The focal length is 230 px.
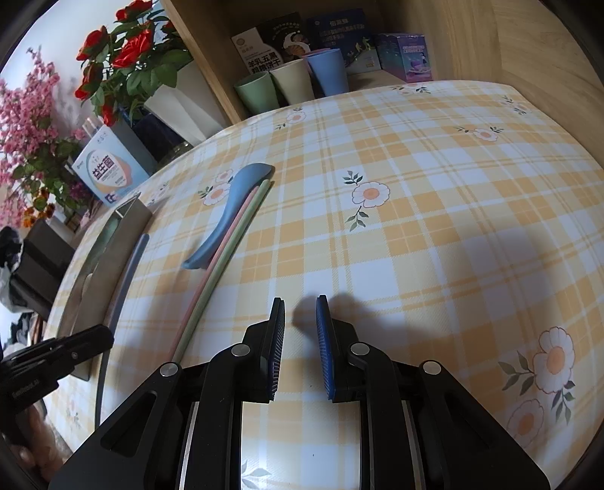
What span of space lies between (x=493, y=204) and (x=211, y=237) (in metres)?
0.236

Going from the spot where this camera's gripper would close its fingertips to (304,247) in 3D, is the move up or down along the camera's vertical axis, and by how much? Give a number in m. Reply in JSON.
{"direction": "up", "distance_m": 0.038}

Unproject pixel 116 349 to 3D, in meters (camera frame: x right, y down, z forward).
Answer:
(-0.190, 0.104, 0.172)

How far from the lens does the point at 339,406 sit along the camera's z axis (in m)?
0.096

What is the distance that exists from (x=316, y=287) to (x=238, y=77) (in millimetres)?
474

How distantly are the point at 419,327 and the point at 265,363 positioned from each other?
81 mm

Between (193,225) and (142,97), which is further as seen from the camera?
(142,97)

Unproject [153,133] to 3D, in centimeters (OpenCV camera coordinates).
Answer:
(-45.3, -36.8, 56.2)

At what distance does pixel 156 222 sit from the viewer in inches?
11.39

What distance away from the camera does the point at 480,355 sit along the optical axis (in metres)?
0.081

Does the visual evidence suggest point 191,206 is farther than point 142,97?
No

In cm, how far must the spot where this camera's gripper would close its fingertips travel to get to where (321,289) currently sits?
2.1

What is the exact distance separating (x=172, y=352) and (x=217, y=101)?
17.12 inches

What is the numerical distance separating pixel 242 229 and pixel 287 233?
45 millimetres

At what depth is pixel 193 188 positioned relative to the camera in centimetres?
30.0

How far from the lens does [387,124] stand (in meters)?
0.231

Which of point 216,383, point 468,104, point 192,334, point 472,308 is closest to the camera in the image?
point 216,383

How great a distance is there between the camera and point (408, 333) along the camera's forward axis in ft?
0.346

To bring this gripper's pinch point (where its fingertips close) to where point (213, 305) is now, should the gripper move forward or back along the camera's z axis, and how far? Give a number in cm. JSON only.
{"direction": "forward", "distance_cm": 3.3}

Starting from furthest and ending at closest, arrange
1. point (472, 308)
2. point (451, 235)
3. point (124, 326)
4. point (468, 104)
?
point (468, 104) → point (124, 326) → point (451, 235) → point (472, 308)

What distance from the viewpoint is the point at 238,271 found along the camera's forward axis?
173 millimetres

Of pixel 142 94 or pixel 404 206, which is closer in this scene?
pixel 404 206

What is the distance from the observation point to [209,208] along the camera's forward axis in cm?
24.8

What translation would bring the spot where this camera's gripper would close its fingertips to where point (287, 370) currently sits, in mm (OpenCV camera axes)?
(-7, 30, -13)

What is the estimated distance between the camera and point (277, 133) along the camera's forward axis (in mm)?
310

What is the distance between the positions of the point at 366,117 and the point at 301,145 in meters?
0.097

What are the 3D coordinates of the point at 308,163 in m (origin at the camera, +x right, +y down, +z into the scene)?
(0.011, -0.090, 0.230)
